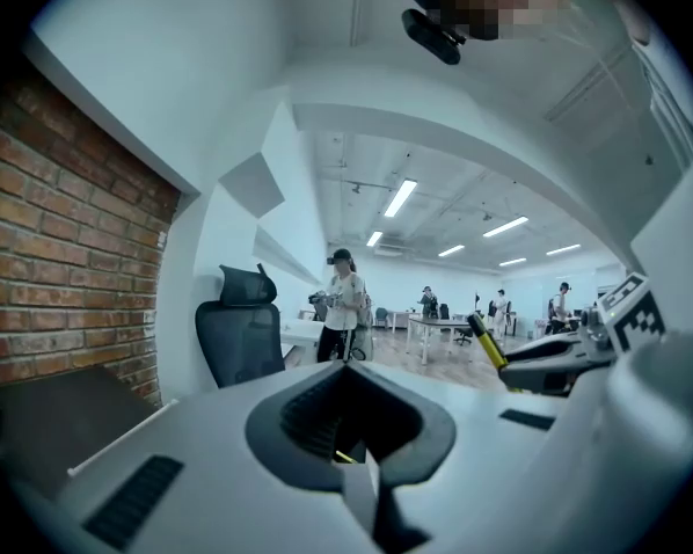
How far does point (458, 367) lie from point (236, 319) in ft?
10.904

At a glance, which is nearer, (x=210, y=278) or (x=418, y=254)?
(x=210, y=278)

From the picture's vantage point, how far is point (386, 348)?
11.925ft

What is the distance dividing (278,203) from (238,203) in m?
0.266

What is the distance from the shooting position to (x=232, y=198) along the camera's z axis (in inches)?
26.74

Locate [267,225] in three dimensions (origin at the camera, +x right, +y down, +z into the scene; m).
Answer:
(-0.562, -0.366, 1.148)

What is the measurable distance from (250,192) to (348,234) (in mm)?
4289

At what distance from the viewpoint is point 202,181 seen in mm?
527

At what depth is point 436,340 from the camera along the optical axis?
4.422 metres

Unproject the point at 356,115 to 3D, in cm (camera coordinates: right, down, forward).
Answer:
(6.0, -96.6, 81.8)

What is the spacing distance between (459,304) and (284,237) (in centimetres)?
501.7

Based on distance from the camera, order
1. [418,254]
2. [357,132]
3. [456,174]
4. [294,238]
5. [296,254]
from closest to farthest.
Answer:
[357,132]
[294,238]
[296,254]
[456,174]
[418,254]

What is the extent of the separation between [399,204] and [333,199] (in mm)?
1401

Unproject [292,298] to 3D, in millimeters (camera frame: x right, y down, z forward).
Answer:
(-860, 344, 2707)

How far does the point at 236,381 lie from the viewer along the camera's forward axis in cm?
53.2

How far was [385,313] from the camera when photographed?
4770 mm

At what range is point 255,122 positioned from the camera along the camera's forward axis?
583mm

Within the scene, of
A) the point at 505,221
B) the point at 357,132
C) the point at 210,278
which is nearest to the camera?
the point at 210,278

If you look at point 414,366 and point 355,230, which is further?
point 355,230

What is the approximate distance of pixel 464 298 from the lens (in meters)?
4.554

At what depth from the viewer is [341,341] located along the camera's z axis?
5.908 feet

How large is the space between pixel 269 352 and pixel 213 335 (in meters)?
0.343

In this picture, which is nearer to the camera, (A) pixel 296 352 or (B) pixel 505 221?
(A) pixel 296 352
